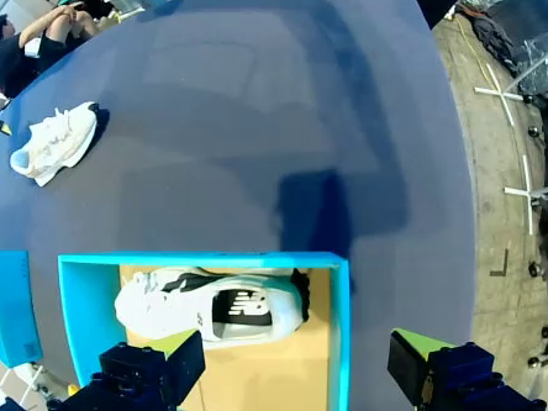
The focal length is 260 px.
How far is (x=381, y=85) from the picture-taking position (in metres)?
0.376

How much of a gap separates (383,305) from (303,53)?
43.3 cm

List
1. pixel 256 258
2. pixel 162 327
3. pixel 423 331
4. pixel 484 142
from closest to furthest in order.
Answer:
pixel 256 258 → pixel 162 327 → pixel 423 331 → pixel 484 142

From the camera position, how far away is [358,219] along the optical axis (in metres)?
0.352

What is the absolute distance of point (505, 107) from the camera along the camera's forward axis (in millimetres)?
1045

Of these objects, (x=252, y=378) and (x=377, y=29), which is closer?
(x=252, y=378)

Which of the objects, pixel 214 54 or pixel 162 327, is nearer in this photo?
pixel 162 327

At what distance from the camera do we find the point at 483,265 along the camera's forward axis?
973mm

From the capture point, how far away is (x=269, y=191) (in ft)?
1.235

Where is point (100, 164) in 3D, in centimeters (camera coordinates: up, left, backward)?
(9.1, 35.1, -44.1)

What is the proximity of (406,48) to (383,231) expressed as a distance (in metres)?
0.352

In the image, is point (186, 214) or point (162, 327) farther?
point (186, 214)

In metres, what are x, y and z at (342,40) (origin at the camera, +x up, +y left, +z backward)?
(0.310, -0.116, -0.401)

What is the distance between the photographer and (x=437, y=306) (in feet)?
1.029

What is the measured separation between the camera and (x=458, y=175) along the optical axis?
0.337 metres

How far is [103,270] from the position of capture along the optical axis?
35.6 centimetres

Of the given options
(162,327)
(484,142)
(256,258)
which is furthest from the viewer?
(484,142)

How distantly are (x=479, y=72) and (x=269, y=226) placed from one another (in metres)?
1.723

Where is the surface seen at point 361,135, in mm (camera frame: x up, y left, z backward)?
(108, -128, -369)

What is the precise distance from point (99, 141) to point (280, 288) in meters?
0.480

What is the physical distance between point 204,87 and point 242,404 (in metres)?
0.541

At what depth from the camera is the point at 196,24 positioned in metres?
0.461

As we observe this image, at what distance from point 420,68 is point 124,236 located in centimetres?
60.5
